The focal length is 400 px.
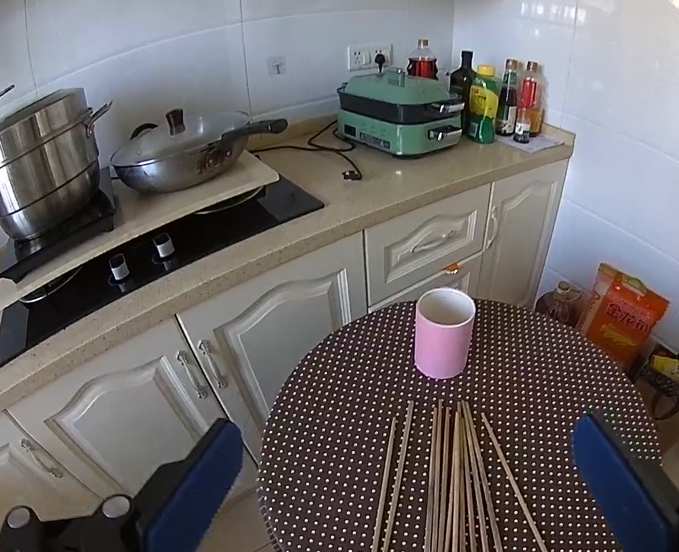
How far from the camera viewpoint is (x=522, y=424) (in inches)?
19.77

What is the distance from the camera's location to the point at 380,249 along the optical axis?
36.31 inches

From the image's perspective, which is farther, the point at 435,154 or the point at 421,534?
the point at 435,154

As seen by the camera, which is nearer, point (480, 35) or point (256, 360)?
point (256, 360)

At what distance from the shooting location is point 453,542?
0.379 metres

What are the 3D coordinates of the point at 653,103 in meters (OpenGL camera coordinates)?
(0.891, 0.546, -0.842)

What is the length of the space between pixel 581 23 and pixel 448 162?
0.689 m

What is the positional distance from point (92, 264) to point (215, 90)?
0.601 metres

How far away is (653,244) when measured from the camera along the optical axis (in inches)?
40.05

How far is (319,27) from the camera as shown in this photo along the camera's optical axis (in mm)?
1109

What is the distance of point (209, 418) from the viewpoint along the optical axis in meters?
0.886

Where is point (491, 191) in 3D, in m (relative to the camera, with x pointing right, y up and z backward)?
(0.407, 0.237, -1.030)

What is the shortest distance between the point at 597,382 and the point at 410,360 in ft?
1.039

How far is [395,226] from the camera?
0.911m

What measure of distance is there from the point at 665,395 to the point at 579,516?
923 mm

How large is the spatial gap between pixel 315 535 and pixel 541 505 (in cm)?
28.7

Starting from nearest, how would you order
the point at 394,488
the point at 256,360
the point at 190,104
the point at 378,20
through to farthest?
the point at 394,488 < the point at 256,360 < the point at 190,104 < the point at 378,20

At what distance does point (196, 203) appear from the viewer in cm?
77.2

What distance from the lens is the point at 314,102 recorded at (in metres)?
1.252

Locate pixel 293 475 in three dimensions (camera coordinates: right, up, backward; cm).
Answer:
(-7.1, -26.8, -50.1)

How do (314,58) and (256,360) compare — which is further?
(314,58)

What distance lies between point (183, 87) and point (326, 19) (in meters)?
0.490

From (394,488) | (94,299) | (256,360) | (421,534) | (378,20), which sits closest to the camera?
(421,534)
